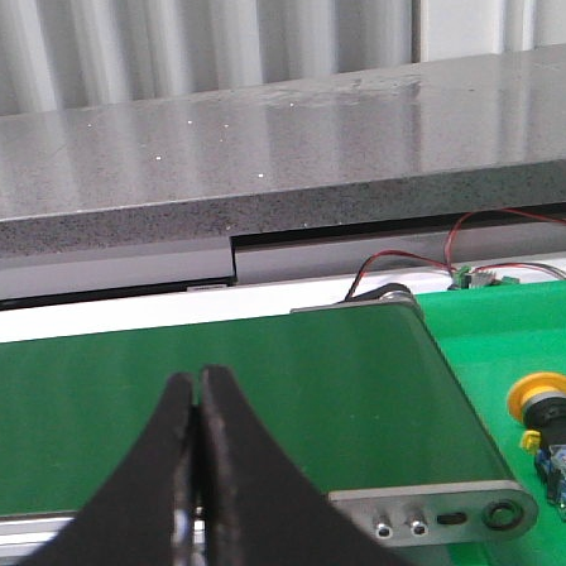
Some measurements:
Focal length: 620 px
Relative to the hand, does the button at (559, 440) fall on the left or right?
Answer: right
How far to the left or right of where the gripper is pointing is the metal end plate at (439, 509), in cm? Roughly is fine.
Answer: right: 9
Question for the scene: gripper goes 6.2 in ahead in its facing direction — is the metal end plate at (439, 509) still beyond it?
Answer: No
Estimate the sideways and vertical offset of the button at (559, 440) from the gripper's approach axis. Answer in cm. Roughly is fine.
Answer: right: 18, down: 13
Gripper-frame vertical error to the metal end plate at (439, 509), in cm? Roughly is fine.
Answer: down: 12
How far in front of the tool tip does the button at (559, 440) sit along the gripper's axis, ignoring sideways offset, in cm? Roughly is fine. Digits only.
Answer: 17
